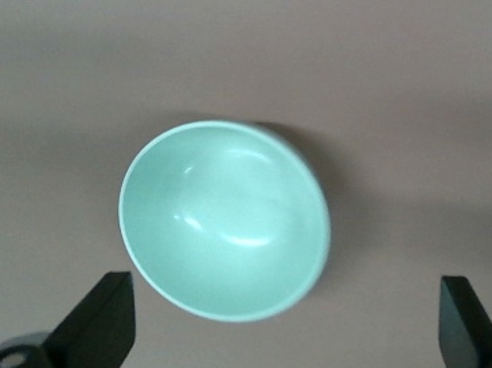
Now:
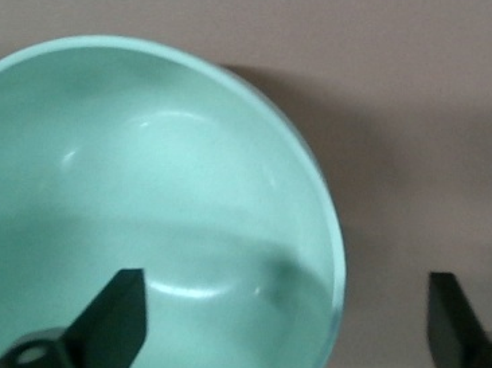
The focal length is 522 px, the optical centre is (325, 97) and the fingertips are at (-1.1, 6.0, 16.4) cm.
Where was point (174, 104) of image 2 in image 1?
[238, 146]
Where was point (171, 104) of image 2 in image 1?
[237, 146]
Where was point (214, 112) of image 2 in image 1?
[259, 150]
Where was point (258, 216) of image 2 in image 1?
[284, 203]
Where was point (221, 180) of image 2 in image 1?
[264, 183]
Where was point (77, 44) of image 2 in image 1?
[187, 127]
